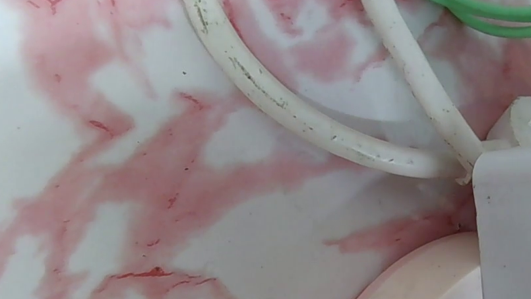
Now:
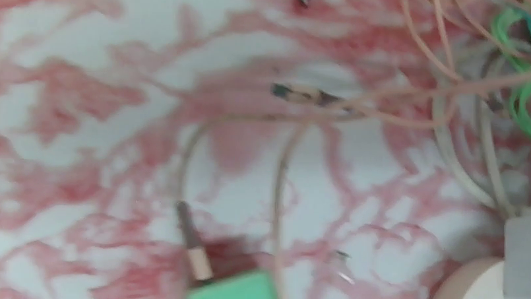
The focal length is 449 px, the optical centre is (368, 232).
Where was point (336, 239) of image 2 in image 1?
out of view
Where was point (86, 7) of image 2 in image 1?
out of view
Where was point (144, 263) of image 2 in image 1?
out of view
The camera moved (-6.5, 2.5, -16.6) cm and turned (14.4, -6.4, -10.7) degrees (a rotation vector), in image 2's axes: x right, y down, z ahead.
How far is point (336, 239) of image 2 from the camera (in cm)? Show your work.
Same point in image 1: out of view, so can't triangulate
Estimated depth ≈ 23.2 cm
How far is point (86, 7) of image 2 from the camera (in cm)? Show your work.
Same point in image 1: out of view, so can't triangulate
Estimated depth ≈ 17.6 cm
